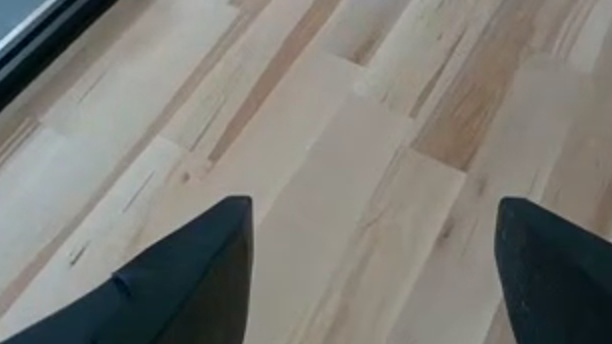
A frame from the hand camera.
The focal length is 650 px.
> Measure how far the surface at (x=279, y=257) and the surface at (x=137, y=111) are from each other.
13.5 centimetres
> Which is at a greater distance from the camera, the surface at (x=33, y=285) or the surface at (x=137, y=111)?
The surface at (x=137, y=111)
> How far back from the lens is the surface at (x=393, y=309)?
34.6 centimetres
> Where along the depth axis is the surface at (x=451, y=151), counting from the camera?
39.5 centimetres
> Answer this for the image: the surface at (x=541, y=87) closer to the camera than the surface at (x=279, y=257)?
No
